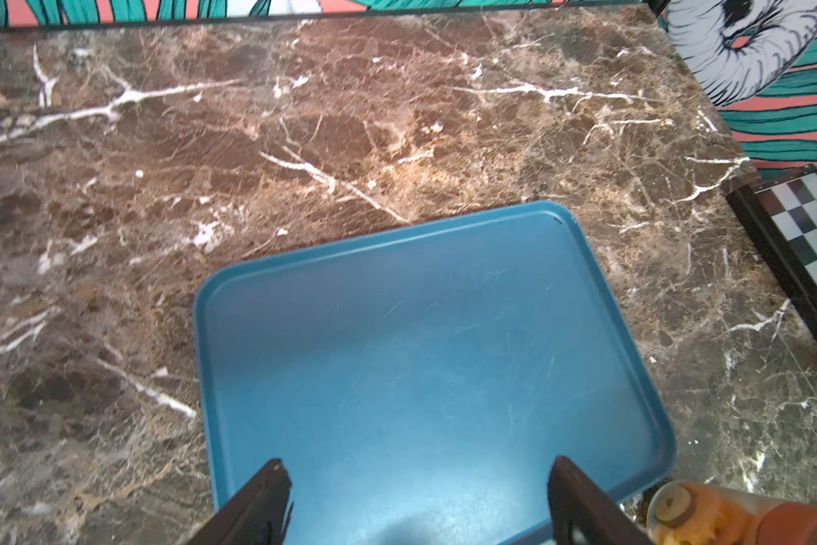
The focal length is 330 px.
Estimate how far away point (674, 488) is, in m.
0.287
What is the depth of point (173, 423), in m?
0.247
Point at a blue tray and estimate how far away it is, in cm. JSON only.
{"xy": [419, 358], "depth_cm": 29.1}
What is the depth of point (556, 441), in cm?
29.0
